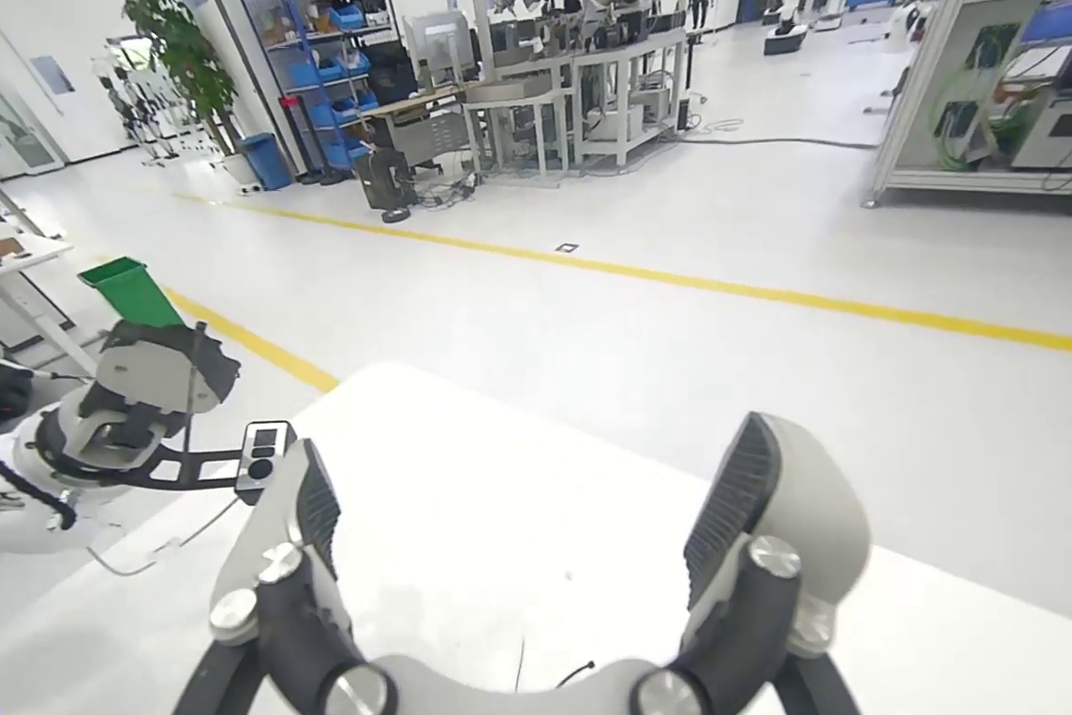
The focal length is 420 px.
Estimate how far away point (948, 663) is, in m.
0.333
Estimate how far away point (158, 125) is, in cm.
540.8
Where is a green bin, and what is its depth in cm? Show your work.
Pixel: (122, 279)
Edges: (118, 311), (150, 277)
Apparent span = √((150 − 118)² + (311 − 277)²) = 47 px
True span ≈ 24.2 cm
Depth = focal length × true span / apparent span = 420 × 24.2 / 47 = 216.3 cm
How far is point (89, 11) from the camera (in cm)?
479.9
